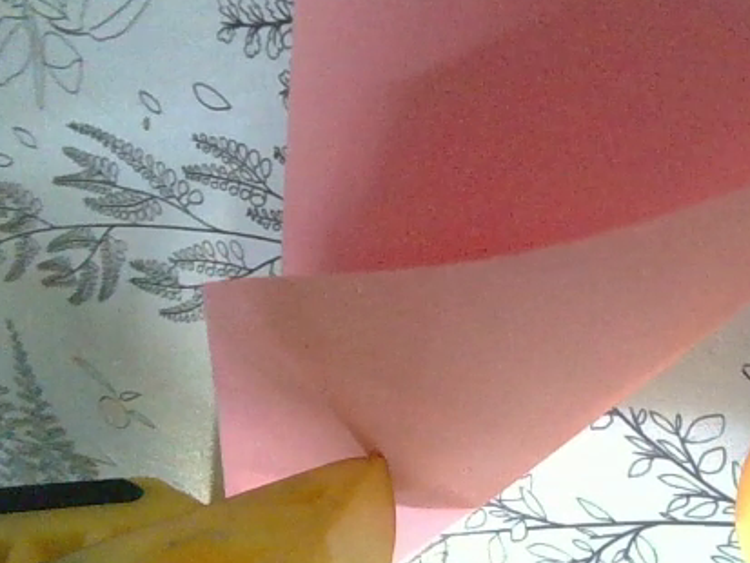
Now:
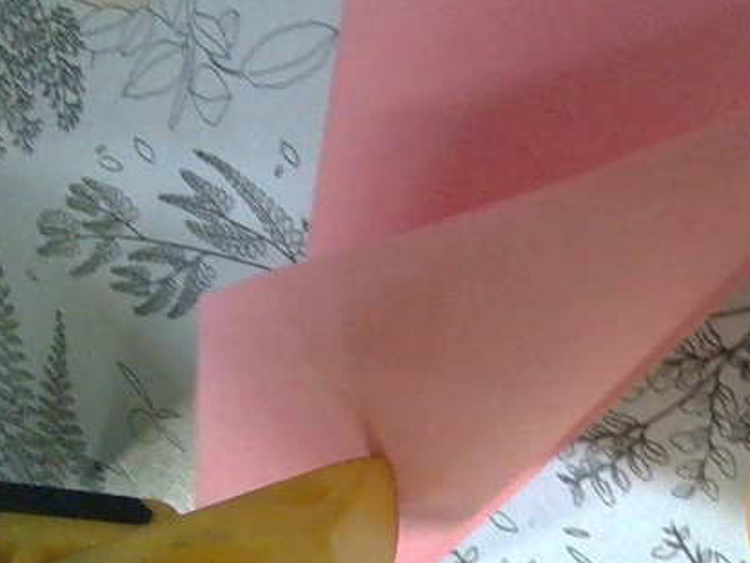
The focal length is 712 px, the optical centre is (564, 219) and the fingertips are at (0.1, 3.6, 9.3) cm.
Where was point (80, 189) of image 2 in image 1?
out of view
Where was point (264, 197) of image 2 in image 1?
[142, 154]
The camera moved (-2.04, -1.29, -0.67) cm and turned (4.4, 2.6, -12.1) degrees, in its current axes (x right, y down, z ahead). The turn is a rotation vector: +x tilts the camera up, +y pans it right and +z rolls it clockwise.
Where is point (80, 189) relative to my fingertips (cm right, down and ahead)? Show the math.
In image 1: out of view, so can't triangulate
Depth by eye ≈ 13.7 cm
Right of the camera = (x - centre x) · depth / focal length = (80 - 564) · 13.7 / 712 = -9.3 cm
Down from the camera = (y - centre y) · depth / focal length = (189 - 219) · 13.7 / 712 = -0.6 cm
From the fingertips = (right, down, depth) - fingertips = (-9.3, -0.6, 13.7) - (0.1, 3.6, 9.3) = (-9.4, -4.2, 4.4) cm
Would the fingertips close on that exact spot? no
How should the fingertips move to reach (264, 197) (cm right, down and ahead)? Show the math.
In image 1: (142, 154)
Lens distortion: small
Without the rotation = (142, 154) rotated by (-4.4, -2.6, 12.1) degrees = (119, 115)
Parallax in x = 119 - 264 = -145 px
Pixels from centre = 119 - 564 = -445 px
Depth = (focal length · move right - pixels from centre · move ahead) / parallax = (712 · (-2.04) - (-445) · (-0.67)) / (-145) = (-1452.48 - 298.15) / (-145) = -1750.63 / (-145) = 12.1 cm
Right of the camera = (x - centre x) · depth / focal length = (264 - 564) · 12.1 / 712 = -5.1 cm
Down from the camera = (y - centre y) · depth / focal length = (197 - 219) · 12.1 / 712 = -0.4 cm
From the fingertips = (right, down, depth) - fingertips = (-5.1, -0.4, 12.1) - (0.1, 3.6, 9.3) = (-5.2, -4.0, 2.8) cm
Would the fingertips close on that exact spot? no
